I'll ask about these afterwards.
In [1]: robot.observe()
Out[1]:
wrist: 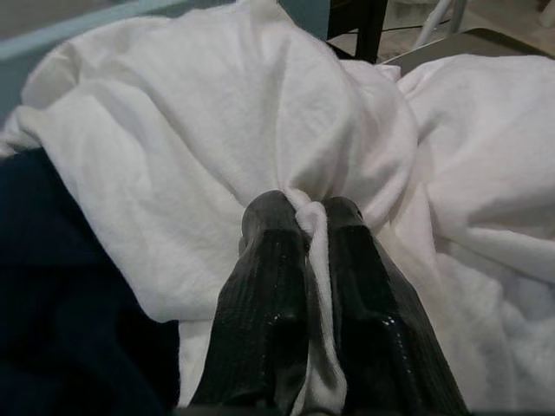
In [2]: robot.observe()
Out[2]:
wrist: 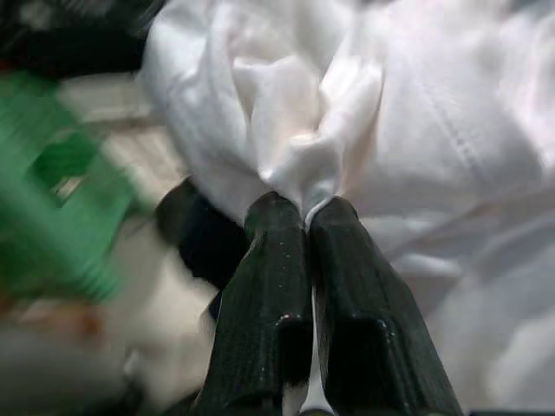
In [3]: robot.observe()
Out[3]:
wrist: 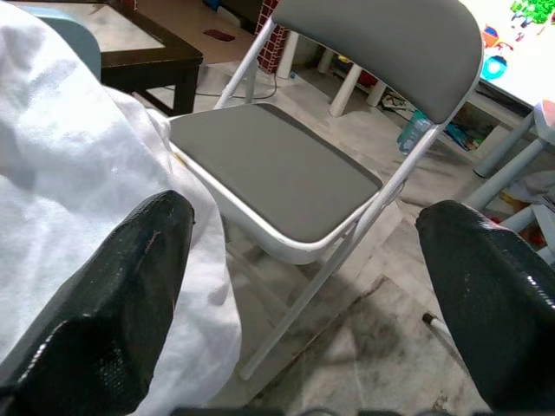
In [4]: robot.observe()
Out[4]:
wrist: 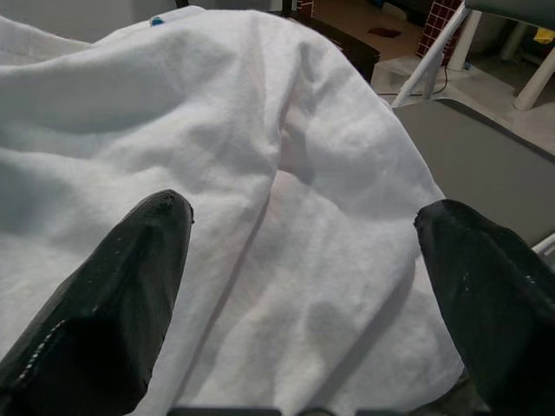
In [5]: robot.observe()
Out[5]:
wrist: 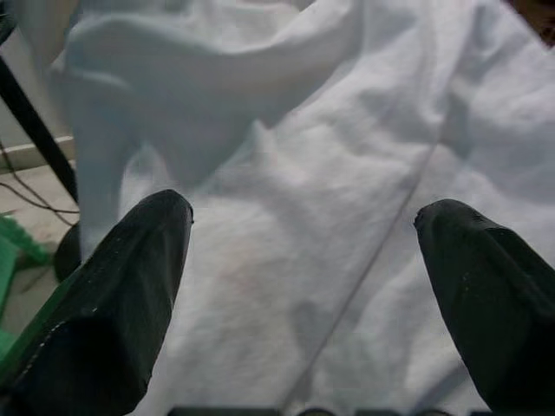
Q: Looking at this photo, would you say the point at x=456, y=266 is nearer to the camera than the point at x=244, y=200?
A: yep
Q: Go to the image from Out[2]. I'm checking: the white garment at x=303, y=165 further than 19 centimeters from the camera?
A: nope
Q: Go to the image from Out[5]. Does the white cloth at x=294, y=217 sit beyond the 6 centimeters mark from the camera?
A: yep
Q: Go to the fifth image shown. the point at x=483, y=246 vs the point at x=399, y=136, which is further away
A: the point at x=399, y=136
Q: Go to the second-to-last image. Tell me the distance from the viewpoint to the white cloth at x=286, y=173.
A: 16.0 centimeters
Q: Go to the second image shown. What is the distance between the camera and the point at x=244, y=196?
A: 10.9 centimeters
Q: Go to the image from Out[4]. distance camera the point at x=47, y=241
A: 13.5 centimeters
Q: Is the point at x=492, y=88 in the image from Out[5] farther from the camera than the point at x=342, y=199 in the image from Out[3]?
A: nope
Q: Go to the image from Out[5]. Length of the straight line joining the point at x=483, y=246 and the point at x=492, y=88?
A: 11.6 centimeters
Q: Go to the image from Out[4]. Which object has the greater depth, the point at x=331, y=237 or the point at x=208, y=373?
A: the point at x=331, y=237
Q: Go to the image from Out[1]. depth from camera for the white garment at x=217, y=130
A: 11.1 centimeters
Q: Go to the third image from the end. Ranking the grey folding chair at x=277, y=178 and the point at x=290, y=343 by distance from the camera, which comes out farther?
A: the point at x=290, y=343
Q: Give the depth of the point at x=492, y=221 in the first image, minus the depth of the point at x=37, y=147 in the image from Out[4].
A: -3.7 centimeters
